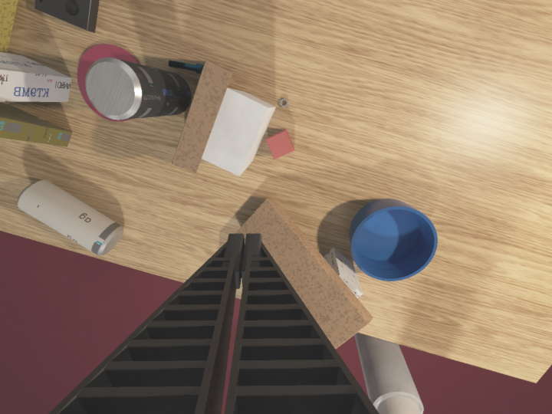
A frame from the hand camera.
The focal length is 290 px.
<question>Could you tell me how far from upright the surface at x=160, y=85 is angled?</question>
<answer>0°</answer>
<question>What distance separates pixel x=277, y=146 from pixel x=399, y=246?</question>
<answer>23.5 centimeters</answer>
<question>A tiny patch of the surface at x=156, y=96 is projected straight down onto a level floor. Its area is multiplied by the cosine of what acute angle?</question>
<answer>90°</answer>
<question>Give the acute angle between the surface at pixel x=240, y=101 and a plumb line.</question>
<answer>90°</answer>
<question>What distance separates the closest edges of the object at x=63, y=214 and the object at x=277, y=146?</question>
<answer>25.8 centimeters</answer>
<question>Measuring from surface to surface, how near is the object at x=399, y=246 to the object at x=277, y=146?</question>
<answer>12.7 centimeters</answer>
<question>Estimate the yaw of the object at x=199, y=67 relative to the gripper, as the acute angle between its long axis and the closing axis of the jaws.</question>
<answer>9°</answer>
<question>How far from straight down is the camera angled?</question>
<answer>20°</answer>
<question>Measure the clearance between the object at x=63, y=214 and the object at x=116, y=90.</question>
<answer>18.3 centimeters</answer>
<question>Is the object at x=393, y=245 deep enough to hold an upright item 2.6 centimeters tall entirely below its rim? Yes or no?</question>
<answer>Yes</answer>
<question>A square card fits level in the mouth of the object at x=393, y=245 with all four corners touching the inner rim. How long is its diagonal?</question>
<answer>10.2 centimeters</answer>
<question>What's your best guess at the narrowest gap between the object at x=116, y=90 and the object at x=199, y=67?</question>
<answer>0.5 centimeters</answer>
